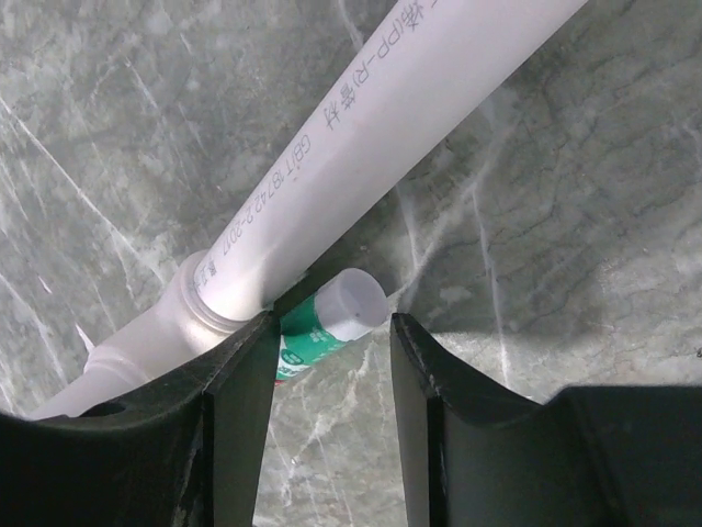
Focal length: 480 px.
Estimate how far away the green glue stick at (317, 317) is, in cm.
14.6
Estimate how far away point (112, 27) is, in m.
0.146
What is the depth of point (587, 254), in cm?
11.8
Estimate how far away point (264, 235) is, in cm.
12.1
